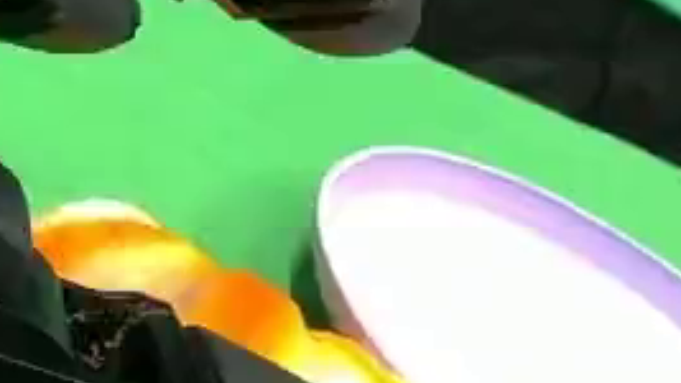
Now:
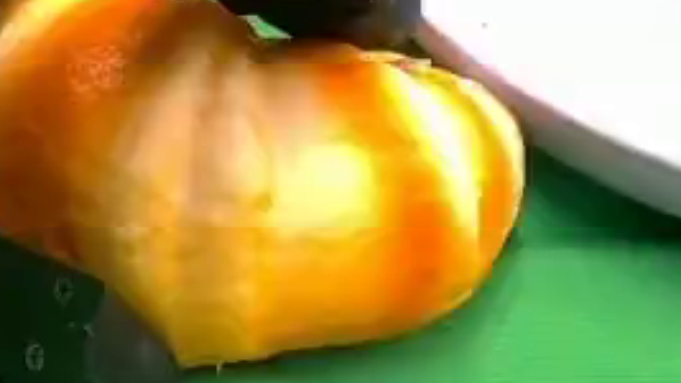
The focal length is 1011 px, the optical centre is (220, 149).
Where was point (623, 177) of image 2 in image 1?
out of view
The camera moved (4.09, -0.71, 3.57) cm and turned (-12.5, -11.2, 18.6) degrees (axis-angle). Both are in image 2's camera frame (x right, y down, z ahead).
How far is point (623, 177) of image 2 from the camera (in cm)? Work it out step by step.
In image 1: out of view, so can't triangulate
Estimated depth ≈ 18.4 cm
